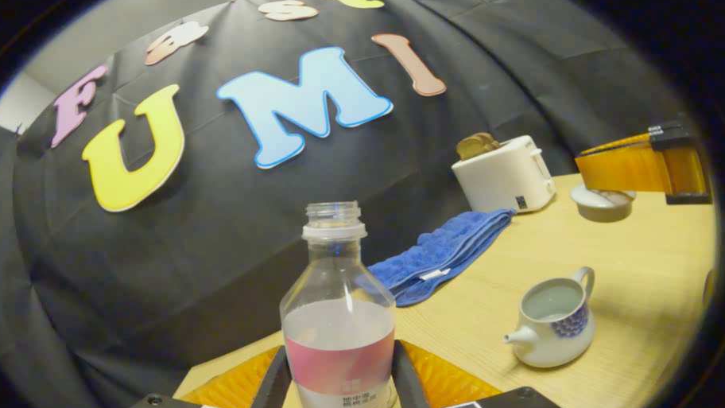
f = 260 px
**Ranking pixel (543, 272) and the white toaster at (504, 172) by distance from the camera, which comes out farther?**
That would be the white toaster at (504, 172).

**Give the 3D distance separating the white toaster at (504, 172) and the folded blue towel at (440, 254). Measure in mm.**
They're about 254 mm apart.

**distance camera the folded blue towel at (440, 254)
Measure in mm.**
474 mm.

**Estimate the real-world distance between pixel (184, 131) and pixel (350, 275). Measure in mm.**
642 mm

**Which is closer to where the photo was taken from, pixel (184, 131) or pixel (350, 275)?**
Pixel (350, 275) is nearer.

